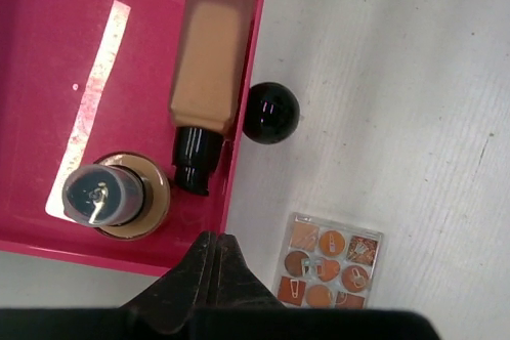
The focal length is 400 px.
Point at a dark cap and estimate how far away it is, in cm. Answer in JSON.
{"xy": [198, 145], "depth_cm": 19.0}
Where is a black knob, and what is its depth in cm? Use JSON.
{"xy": [271, 122], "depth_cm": 19.1}
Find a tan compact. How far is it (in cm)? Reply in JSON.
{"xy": [218, 12], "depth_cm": 18.9}
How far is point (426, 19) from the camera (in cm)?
28.8
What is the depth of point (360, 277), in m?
0.286
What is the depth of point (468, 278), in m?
0.276
